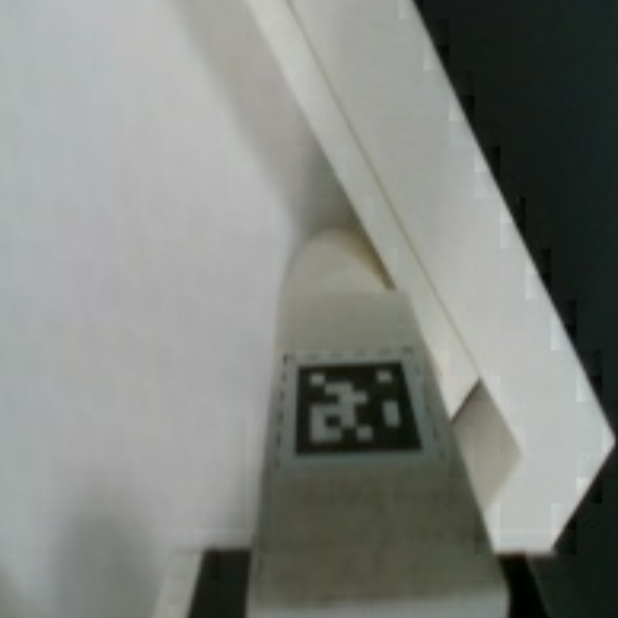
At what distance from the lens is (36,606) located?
16.1 cm

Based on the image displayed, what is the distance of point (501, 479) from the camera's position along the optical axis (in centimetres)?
14.2

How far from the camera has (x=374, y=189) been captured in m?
0.121

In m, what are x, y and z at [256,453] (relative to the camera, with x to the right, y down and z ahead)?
(-0.016, 0.026, 0.157)

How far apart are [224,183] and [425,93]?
0.058 metres

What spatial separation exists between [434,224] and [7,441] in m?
0.127

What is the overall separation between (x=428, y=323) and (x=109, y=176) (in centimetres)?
8.9

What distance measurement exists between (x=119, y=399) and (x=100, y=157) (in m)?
0.040

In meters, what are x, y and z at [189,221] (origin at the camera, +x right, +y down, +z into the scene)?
(-0.034, -0.014, 0.144)

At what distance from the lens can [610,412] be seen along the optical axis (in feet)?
0.550

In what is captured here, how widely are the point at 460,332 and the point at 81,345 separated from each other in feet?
0.350

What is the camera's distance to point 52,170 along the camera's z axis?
139 mm

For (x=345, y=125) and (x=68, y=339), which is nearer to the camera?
(x=345, y=125)

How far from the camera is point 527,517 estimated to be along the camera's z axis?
14.3 centimetres

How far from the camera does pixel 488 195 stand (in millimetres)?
123

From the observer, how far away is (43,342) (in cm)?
14.7

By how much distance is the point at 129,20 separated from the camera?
13.4 centimetres

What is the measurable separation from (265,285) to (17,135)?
2.73 inches

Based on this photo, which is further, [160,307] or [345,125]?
[160,307]

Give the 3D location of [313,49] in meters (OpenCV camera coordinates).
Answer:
(0.001, -0.033, 0.114)
